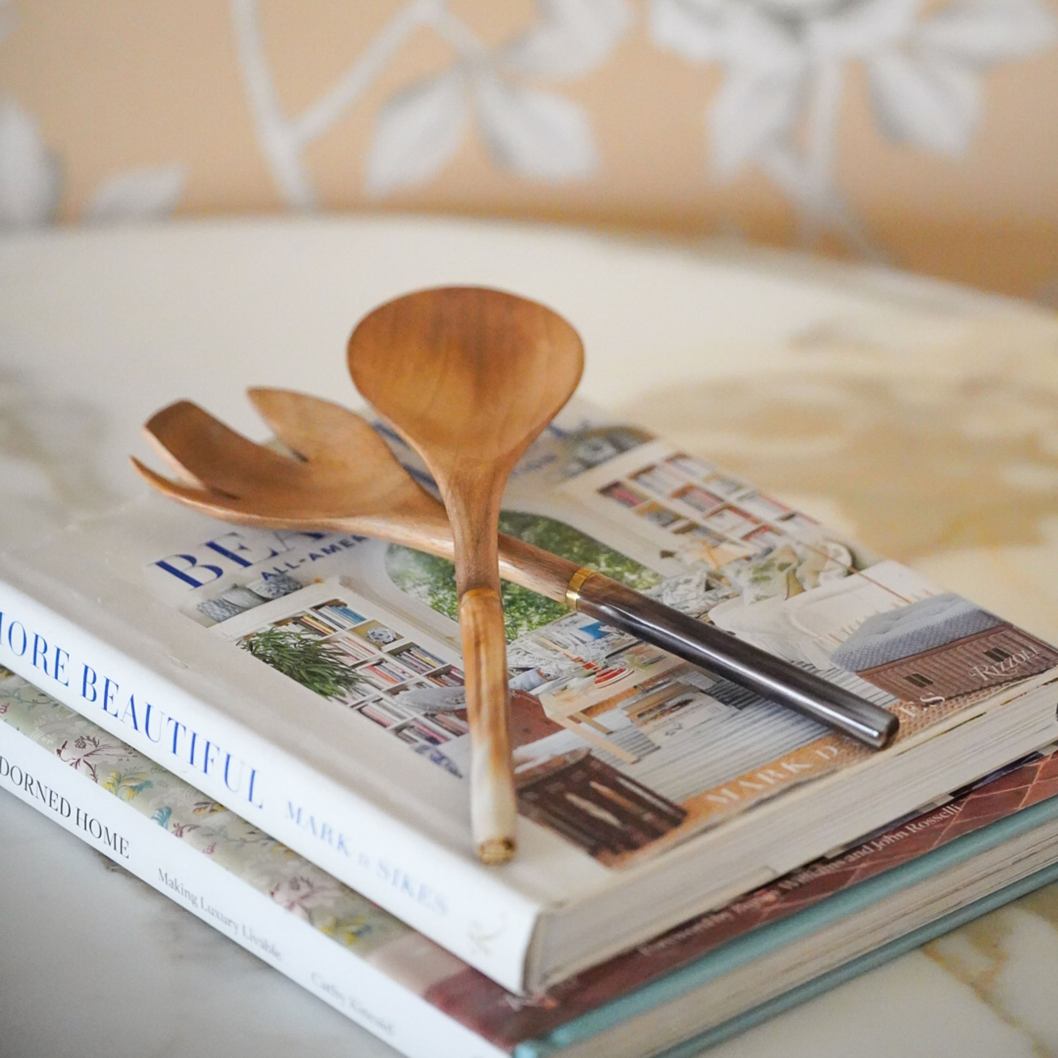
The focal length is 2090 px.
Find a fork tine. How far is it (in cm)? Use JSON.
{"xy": [214, 452], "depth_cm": 65.0}
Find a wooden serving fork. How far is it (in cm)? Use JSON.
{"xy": [418, 522], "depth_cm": 61.7}
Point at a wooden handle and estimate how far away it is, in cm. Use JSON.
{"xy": [489, 724], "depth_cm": 53.0}
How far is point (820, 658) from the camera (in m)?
0.580
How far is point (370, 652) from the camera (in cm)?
57.8
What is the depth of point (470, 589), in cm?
57.5
